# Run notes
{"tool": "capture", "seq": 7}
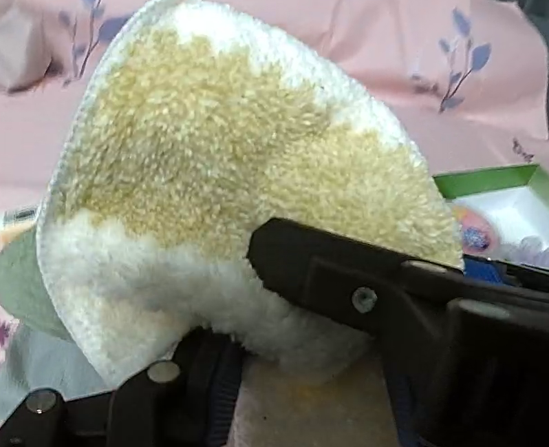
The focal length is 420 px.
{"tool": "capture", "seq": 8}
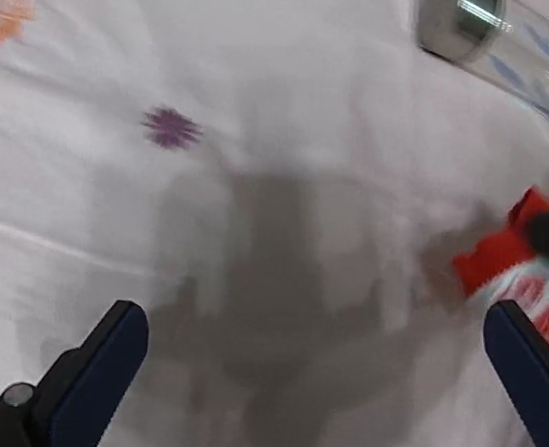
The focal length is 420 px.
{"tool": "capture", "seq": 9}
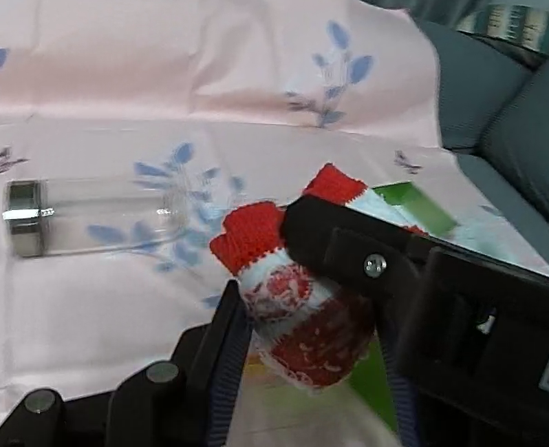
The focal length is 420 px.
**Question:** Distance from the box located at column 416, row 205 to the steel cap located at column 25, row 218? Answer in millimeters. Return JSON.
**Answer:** {"value_mm": 410}

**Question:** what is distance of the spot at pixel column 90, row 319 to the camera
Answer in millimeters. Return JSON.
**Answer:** {"value_mm": 319}

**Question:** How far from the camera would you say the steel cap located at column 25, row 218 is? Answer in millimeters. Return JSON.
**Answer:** {"value_mm": 310}

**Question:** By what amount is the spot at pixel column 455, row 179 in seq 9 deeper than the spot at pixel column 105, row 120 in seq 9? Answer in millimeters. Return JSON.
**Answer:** {"value_mm": 162}

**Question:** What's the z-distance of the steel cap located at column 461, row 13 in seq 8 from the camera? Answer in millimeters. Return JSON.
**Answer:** {"value_mm": 218}

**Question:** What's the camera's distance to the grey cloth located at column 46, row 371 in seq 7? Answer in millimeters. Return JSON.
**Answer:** {"value_mm": 235}

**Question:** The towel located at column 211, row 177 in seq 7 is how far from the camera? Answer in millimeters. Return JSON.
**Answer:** {"value_mm": 97}

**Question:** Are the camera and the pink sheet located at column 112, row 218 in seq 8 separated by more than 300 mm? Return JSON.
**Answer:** {"value": false}

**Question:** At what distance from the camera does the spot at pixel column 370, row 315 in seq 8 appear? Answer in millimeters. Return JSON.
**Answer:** {"value_mm": 179}

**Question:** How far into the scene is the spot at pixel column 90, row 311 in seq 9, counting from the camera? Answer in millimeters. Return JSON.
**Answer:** {"value_mm": 323}

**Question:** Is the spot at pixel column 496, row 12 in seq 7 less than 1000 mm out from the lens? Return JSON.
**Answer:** {"value": true}

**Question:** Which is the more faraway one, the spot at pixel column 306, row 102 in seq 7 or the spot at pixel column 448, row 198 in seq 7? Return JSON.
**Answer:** {"value": "spot at pixel column 448, row 198 in seq 7"}

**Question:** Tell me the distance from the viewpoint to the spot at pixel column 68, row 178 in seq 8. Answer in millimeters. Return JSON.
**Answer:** {"value_mm": 160}

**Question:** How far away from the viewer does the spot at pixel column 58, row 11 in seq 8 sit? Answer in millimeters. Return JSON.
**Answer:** {"value_mm": 184}

